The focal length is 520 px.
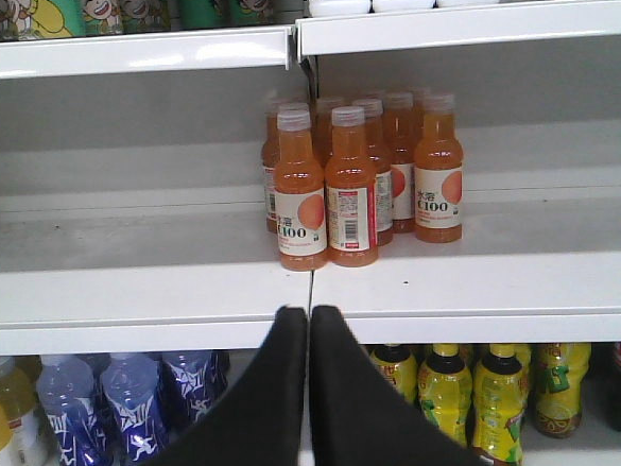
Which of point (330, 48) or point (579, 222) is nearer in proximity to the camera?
point (330, 48)

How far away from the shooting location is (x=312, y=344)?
0.325 ft

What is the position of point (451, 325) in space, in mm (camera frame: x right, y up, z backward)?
(147, -96, -552)

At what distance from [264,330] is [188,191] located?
15.31 inches

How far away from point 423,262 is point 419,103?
21.5 cm

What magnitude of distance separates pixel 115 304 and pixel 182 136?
1.092ft

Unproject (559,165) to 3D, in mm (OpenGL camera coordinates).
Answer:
(392, 107, -830)

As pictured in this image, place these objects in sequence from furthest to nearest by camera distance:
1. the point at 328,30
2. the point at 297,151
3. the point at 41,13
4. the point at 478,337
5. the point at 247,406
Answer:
the point at 297,151, the point at 478,337, the point at 41,13, the point at 328,30, the point at 247,406

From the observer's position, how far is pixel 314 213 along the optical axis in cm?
64.0

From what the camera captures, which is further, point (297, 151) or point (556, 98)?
point (556, 98)

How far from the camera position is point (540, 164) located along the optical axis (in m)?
0.831

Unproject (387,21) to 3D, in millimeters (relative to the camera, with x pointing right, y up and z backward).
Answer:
(66, 180, -441)

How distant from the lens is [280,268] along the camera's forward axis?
0.678 meters

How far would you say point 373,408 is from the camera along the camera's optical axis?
7.7 centimetres

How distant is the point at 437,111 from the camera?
0.669m

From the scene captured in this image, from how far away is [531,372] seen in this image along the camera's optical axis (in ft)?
2.488

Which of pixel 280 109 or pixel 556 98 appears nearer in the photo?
pixel 280 109

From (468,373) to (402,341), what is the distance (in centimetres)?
16.2

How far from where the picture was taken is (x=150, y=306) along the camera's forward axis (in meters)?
0.610

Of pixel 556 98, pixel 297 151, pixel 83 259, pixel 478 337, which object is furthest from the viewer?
pixel 556 98

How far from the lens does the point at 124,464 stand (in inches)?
29.17

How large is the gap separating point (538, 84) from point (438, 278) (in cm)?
37.6

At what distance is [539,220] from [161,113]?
601 mm
